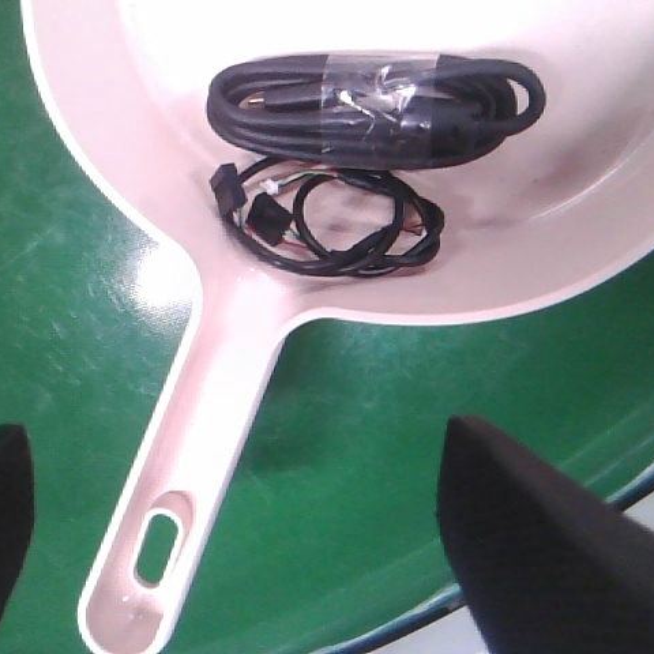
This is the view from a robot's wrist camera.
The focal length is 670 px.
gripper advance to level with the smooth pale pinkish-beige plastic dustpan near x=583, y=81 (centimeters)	12
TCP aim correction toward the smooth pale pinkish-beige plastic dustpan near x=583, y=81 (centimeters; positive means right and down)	11, -6
